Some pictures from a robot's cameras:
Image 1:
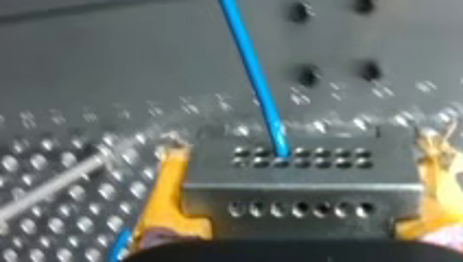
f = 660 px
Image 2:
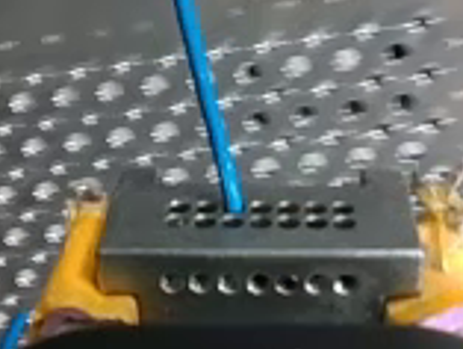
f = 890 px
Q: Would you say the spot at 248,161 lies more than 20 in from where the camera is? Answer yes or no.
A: No
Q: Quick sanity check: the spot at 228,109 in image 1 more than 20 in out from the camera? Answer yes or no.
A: No
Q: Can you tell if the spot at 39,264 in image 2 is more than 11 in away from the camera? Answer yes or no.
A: Yes
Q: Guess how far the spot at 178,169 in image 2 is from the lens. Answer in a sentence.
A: In camera coordinates, the spot at 178,169 in image 2 has a depth of 15.8 in.
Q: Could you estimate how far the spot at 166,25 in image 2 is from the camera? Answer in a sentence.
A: The camera sees the spot at 166,25 in image 2 at a depth of 15.1 in.
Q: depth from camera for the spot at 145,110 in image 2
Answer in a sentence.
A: From the lens, the spot at 145,110 in image 2 is about 15.6 in away.
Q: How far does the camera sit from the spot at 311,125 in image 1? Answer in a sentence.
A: Measured from the camera, the spot at 311,125 in image 1 is 13.2 in away.
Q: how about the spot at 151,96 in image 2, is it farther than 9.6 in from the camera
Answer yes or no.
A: Yes
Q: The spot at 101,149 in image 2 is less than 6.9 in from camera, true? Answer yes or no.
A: No
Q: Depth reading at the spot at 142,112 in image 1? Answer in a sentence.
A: Along the camera's viewing axis, the spot at 142,112 in image 1 is 14.7 in out.
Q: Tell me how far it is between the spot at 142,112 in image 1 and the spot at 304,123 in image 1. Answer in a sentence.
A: distance from the spot at 142,112 in image 1 to the spot at 304,123 in image 1 is roughly 3.7 in
